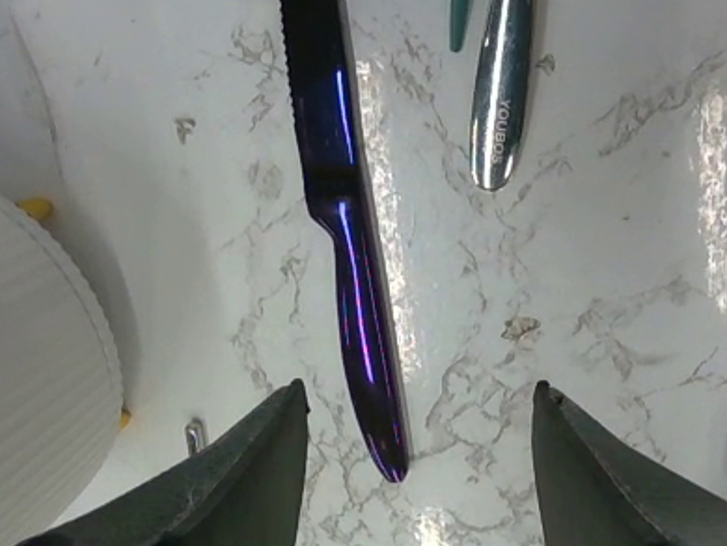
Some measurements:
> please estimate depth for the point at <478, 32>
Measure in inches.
8.1 in
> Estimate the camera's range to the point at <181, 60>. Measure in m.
0.238 m
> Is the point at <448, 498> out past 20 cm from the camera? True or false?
True
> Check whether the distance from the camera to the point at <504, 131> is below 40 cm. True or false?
True
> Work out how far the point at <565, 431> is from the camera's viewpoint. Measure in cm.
11.2 cm
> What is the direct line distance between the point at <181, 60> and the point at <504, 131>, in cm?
10.5 cm
